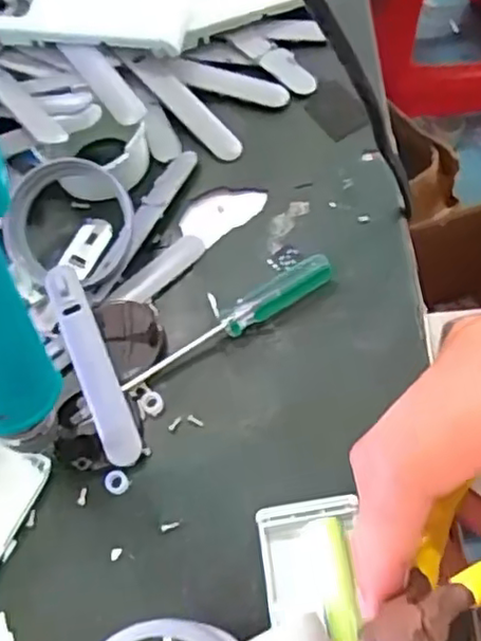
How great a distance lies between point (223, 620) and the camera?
0.249 metres

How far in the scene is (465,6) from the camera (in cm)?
144.2

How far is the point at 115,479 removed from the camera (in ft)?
0.903

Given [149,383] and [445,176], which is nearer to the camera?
[149,383]

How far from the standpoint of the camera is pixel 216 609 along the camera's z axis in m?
0.251

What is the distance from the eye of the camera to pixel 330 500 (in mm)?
254

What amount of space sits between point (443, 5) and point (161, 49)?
1292mm

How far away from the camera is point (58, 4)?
14.02 inches

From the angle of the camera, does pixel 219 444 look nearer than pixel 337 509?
No

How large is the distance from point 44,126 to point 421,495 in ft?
0.810

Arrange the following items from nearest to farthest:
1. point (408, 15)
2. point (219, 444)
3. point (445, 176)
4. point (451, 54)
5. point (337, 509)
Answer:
point (337, 509), point (219, 444), point (445, 176), point (408, 15), point (451, 54)

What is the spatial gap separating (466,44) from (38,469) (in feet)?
4.936

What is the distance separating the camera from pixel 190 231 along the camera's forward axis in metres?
0.327

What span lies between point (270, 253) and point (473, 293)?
0.545 metres

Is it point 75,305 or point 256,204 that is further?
point 256,204

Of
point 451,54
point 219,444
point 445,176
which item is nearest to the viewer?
point 219,444

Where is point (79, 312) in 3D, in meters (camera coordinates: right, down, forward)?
(-0.070, -0.003, 0.299)

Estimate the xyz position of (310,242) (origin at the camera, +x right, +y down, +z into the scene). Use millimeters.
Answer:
(33, -36, 313)

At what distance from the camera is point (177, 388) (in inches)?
11.43

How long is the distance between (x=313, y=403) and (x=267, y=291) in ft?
0.174

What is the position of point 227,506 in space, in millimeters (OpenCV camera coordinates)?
(-5, 75, 269)

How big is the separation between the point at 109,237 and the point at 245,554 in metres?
0.160

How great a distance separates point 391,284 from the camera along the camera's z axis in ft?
0.989
